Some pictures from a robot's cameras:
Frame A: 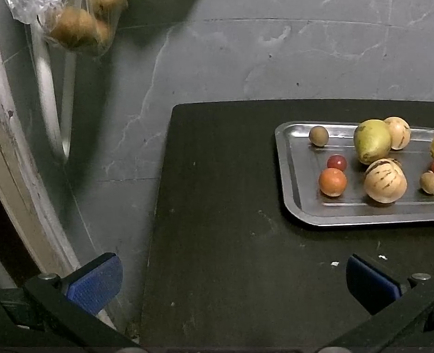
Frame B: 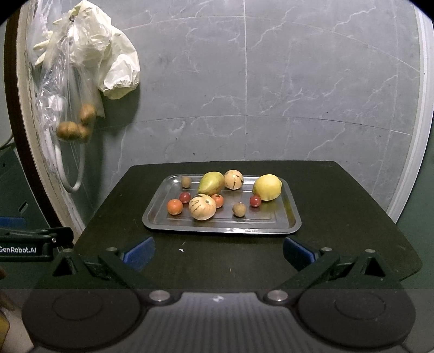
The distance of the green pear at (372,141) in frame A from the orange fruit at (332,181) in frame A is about 8.6 centimetres.
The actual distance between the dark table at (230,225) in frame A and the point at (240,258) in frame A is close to 4.7 centimetres.
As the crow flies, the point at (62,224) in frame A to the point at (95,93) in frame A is 28.5 centimetres.
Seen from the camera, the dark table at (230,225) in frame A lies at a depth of 36.7 centimetres.
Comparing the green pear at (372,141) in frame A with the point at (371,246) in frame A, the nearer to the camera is the point at (371,246) in frame A.
